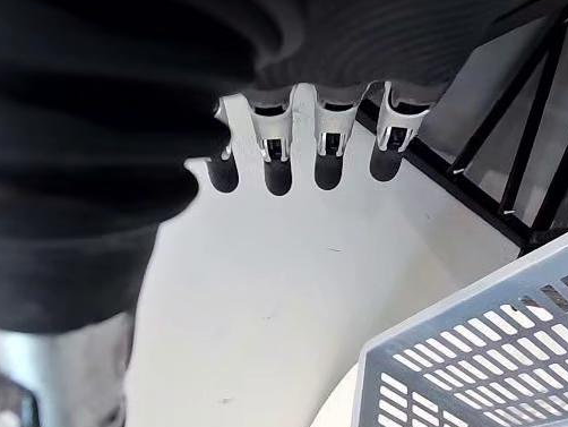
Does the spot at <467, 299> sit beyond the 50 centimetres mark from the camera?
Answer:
nope
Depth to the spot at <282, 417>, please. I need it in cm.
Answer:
Maybe 63.9 centimetres.
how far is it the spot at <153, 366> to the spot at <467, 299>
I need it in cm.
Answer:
That's roughly 54.0 centimetres.
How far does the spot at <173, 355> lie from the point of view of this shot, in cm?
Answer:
Its depth is about 60.3 centimetres.
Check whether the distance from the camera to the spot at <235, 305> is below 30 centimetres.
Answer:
nope
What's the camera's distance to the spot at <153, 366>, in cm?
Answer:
It's 59.1 centimetres away.
